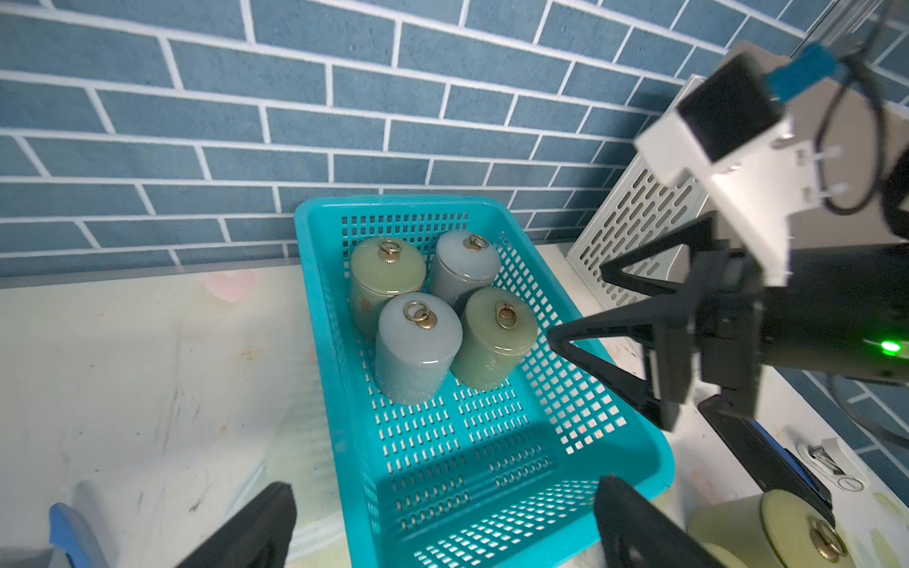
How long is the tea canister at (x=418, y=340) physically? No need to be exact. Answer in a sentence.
The longest measurement of the tea canister at (x=418, y=340) is around 110 millimeters.
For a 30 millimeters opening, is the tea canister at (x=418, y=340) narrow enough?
no
